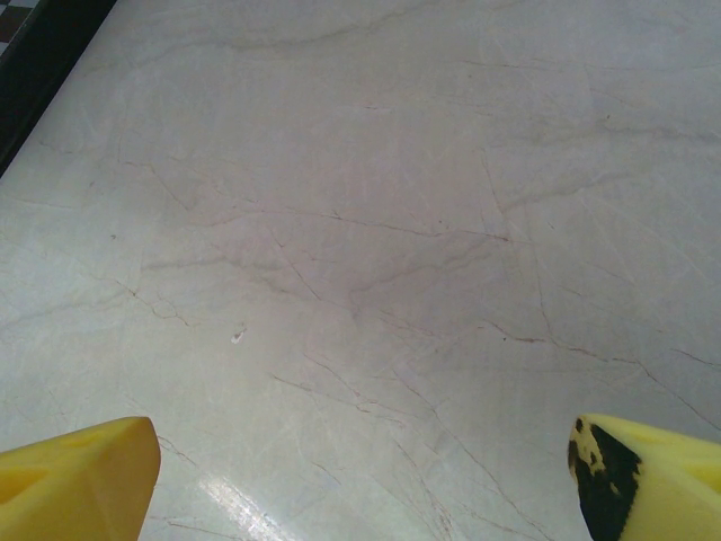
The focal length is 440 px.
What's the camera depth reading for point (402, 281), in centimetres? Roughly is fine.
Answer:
24 centimeters
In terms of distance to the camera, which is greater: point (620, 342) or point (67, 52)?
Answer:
point (67, 52)
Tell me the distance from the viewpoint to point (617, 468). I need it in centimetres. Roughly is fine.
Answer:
8 centimeters
